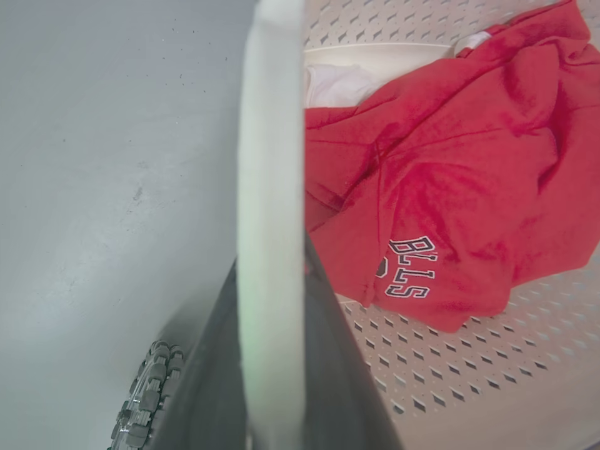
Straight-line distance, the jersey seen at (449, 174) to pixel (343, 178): 72 mm.
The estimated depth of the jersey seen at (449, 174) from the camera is 214 mm.
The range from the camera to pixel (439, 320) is 247 mm.
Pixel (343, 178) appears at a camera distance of 233 mm.
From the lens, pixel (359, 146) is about 229 mm away.
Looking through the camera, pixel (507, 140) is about 213 mm away.
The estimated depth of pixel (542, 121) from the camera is 217 mm.
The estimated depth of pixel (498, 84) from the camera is 223 mm.
